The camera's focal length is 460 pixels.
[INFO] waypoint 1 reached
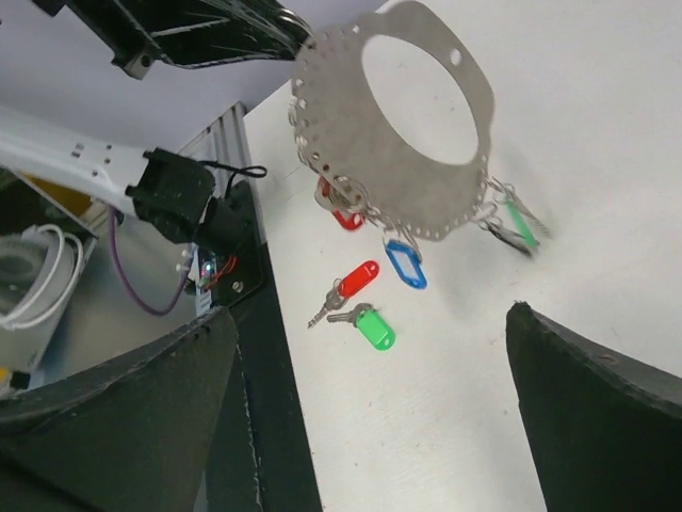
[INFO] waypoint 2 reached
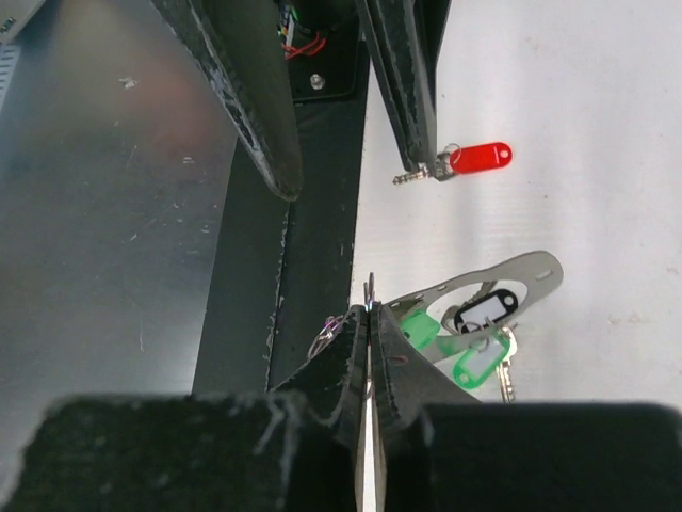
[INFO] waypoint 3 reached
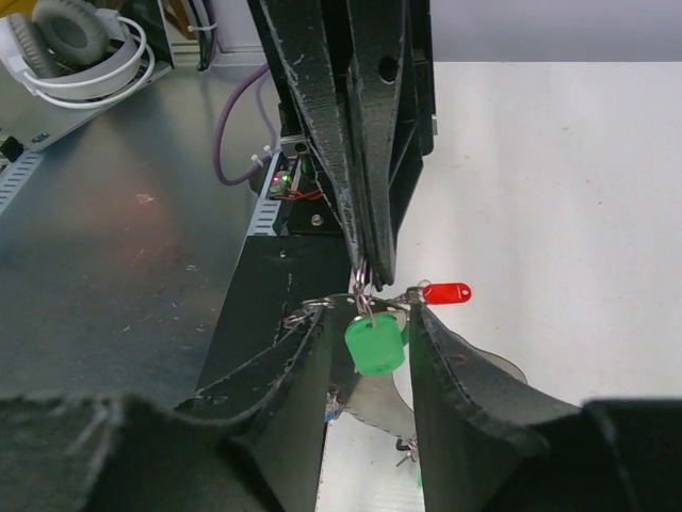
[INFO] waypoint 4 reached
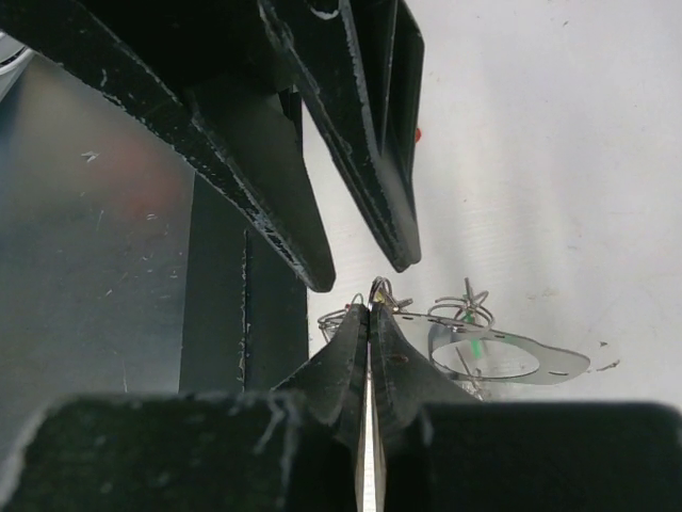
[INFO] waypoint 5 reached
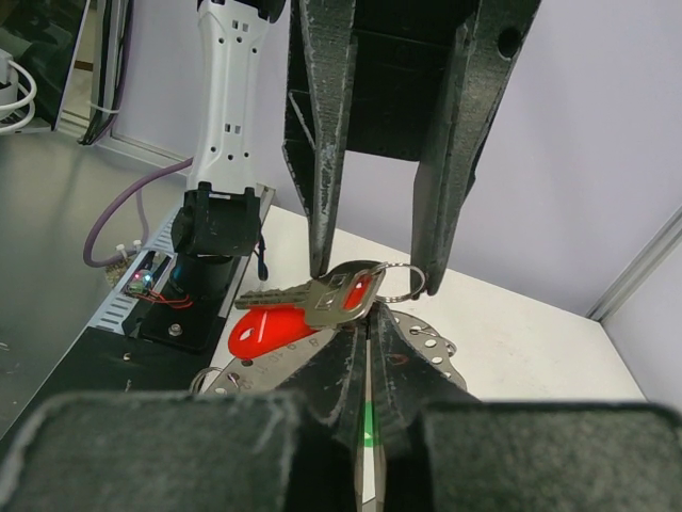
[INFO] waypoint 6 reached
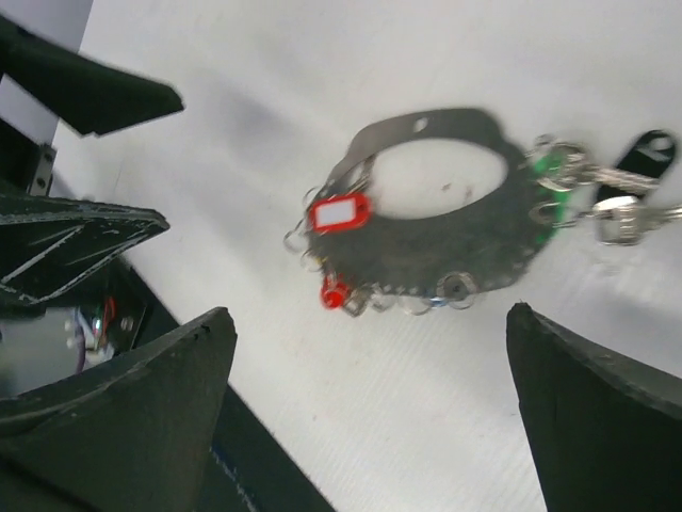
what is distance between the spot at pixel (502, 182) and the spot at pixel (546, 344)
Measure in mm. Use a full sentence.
As the crow flies, the spot at pixel (502, 182) to the spot at pixel (546, 344) is 173 millimetres.
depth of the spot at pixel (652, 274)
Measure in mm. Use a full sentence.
The spot at pixel (652, 274) has a depth from the camera of 214 millimetres.
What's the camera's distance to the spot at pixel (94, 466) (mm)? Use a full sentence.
The range from the camera to the spot at pixel (94, 466) is 77 millimetres.
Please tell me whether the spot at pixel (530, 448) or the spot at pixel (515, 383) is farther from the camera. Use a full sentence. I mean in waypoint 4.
Between the spot at pixel (530, 448) and the spot at pixel (515, 383), the one lying at greater depth is the spot at pixel (515, 383).
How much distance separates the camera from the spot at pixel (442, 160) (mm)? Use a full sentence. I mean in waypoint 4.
From where the picture was taken, the spot at pixel (442, 160) is about 418 millimetres away.
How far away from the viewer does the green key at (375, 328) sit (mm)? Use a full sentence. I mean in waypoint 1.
The distance between the lens and the green key at (375, 328) is 426 millimetres.
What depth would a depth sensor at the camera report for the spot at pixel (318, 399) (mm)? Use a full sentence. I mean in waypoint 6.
The estimated depth of the spot at pixel (318, 399) from the camera is 343 millimetres.
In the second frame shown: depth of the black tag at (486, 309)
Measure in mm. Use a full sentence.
The camera is separated from the black tag at (486, 309) by 314 millimetres.
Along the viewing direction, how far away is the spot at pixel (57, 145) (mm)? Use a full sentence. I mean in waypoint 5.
The distance between the lens and the spot at pixel (57, 145) is 714 millimetres.
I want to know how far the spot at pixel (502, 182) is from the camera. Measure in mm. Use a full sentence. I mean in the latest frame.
Relative to the camera, the spot at pixel (502, 182) sits at a depth of 264 millimetres.
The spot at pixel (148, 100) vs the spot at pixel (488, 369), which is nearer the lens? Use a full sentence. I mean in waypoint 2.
Measured from the camera, the closer of the spot at pixel (148, 100) and the spot at pixel (488, 369) is the spot at pixel (488, 369).
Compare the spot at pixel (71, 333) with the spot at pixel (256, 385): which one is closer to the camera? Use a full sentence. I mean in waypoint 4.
The spot at pixel (71, 333) and the spot at pixel (256, 385) differ in depth, and the closer of them is the spot at pixel (256, 385).
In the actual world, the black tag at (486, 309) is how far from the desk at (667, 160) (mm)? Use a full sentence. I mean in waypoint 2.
The actual distance between the black tag at (486, 309) and the desk at (667, 160) is close to 171 millimetres.
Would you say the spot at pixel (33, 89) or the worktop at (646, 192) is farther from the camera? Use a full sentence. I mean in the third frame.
Depth comparison of the spot at pixel (33, 89) and the worktop at (646, 192): the farther is the spot at pixel (33, 89).
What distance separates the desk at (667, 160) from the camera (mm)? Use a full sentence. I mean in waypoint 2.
Along the camera's viewing axis, the desk at (667, 160) is 314 millimetres out.
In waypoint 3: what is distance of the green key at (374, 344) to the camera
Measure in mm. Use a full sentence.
The camera depth at the green key at (374, 344) is 180 millimetres.
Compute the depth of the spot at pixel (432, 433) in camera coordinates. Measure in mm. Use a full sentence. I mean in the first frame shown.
The spot at pixel (432, 433) sits 355 millimetres from the camera.
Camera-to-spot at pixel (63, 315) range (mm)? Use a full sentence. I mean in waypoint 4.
The spot at pixel (63, 315) lies at roughly 505 millimetres from the camera.
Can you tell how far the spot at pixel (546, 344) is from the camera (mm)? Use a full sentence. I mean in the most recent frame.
The spot at pixel (546, 344) sits 110 millimetres from the camera.
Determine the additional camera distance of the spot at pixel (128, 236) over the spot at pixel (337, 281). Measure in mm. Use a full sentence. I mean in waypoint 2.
The range offset of the spot at pixel (128, 236) beyond the spot at pixel (337, 281) is 83 millimetres.
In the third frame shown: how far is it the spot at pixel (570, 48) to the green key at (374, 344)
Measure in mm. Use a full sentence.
From the spot at pixel (570, 48) to the green key at (374, 344) it is 725 millimetres.
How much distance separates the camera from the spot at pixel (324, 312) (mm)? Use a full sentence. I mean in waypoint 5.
The spot at pixel (324, 312) appears at a camera distance of 137 millimetres.
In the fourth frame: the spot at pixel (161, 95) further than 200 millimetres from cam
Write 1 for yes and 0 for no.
0
